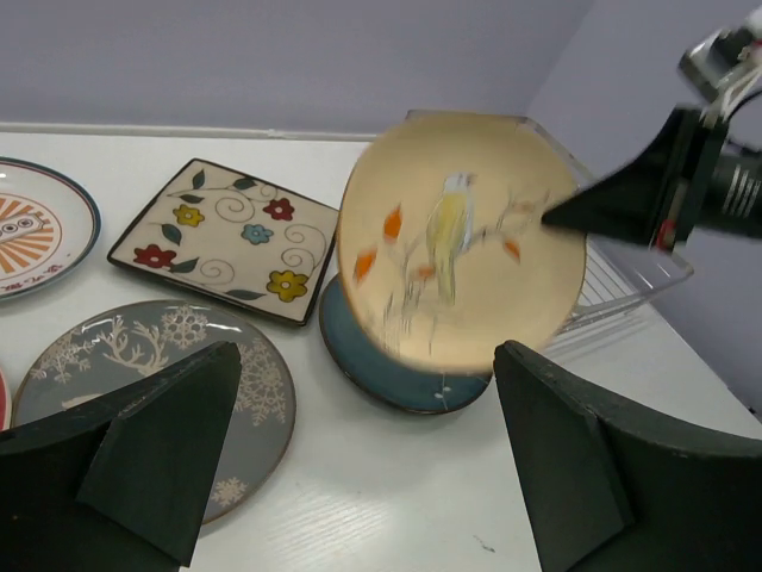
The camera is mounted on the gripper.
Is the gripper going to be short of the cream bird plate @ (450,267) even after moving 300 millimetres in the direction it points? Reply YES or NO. NO
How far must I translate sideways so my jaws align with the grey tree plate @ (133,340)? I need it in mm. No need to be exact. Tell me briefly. Close to 221 millimetres left.
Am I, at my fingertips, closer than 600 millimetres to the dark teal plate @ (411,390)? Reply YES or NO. YES
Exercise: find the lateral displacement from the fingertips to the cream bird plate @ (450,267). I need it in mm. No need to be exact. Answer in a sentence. That's 58 millimetres right.
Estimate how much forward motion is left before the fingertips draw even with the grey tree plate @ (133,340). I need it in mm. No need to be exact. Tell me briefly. 150 millimetres or so.
